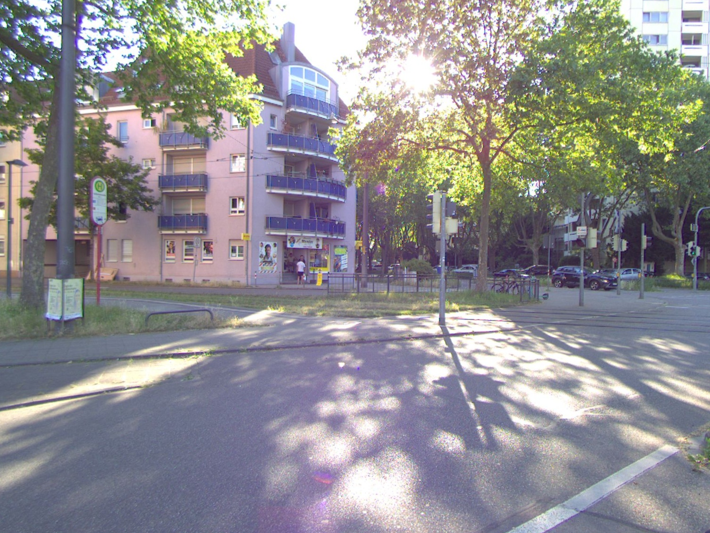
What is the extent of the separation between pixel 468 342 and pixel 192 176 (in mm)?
26863

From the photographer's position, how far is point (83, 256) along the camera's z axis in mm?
42773

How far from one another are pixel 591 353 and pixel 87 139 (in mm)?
32128

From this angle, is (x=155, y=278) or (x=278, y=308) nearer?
(x=278, y=308)

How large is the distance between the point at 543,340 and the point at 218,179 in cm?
2648

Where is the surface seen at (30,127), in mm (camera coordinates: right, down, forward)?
(-10301, -4229, 15121)

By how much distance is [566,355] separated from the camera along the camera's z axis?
7978 mm

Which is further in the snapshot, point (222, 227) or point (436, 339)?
point (222, 227)

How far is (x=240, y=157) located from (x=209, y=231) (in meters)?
5.21

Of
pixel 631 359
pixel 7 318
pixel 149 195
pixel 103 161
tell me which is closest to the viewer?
pixel 631 359

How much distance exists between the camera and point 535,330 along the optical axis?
1103 cm

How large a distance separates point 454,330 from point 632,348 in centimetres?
365

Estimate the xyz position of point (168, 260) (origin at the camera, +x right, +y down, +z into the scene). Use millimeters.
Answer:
(-12975, -413, 32786)

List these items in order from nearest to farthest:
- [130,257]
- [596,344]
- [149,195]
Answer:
[596,344], [149,195], [130,257]

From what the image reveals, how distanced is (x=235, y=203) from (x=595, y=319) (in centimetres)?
2425

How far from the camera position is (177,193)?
33.2 meters

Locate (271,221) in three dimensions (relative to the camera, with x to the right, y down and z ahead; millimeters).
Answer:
(-5634, -2958, 31634)

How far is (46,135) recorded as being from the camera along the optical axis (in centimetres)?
1255

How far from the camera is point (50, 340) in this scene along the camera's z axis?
30.9 ft

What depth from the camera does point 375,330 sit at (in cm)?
1055

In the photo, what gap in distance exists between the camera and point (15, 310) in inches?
455

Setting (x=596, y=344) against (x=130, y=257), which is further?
(x=130, y=257)

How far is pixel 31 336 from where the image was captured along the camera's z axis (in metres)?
9.77
